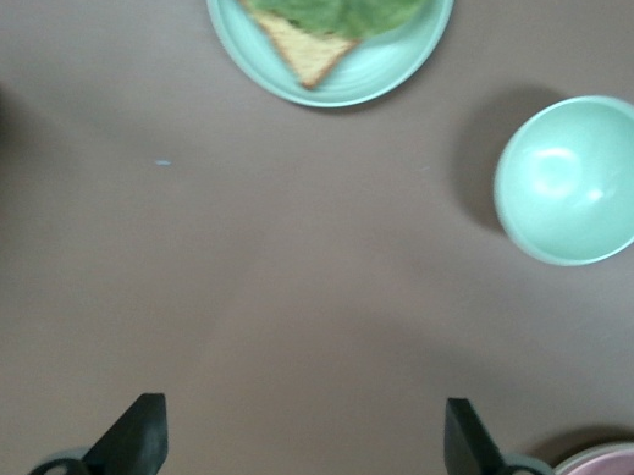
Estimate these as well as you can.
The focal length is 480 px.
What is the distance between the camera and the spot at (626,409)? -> ~46.2 cm.
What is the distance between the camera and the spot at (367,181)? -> ~43.5 cm.
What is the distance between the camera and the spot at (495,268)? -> ~44.3 cm.
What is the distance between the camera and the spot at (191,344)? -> ~47.6 cm.
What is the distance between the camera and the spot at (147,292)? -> ~46.8 cm.
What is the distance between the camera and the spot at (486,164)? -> ~42.7 cm.
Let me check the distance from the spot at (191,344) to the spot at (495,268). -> ~30.7 cm.
